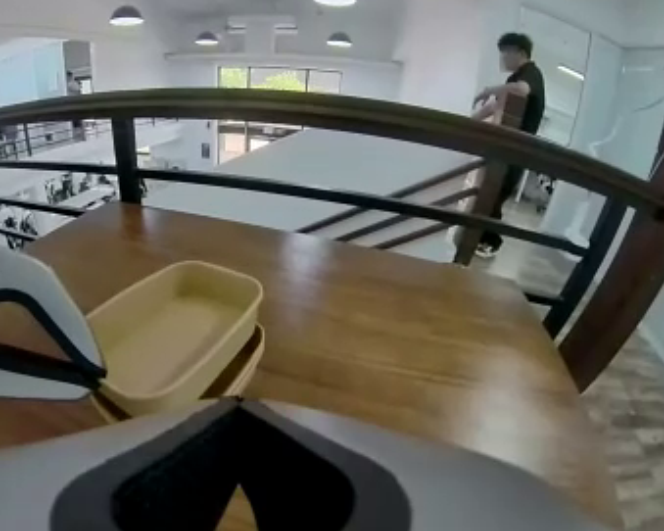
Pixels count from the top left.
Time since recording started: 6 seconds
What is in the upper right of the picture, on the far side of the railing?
A person in dark clothes
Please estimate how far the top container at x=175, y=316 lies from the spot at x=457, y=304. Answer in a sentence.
Between the top container at x=175, y=316 and the spot at x=457, y=304, the distance is 0.46m.
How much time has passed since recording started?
6 seconds
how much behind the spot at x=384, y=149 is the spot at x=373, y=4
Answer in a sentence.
Along the optical axis, the spot at x=373, y=4 is offset behind the spot at x=384, y=149 by 2.52m.
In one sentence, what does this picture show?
A gripper is held over a wooden surface with stacked yellow containers on it, beside a railing in a bright indoor space.
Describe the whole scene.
A glossy brown wooden surface with pale yellow containers stacked at the left fills much of the view, with parts of a gripper along the bottom and left edges. A dark railing curves behind it, and a person in dark clothes leans on a wooden post beyond. The background is a bright white interior with hanging lamps and a window showing greenery.
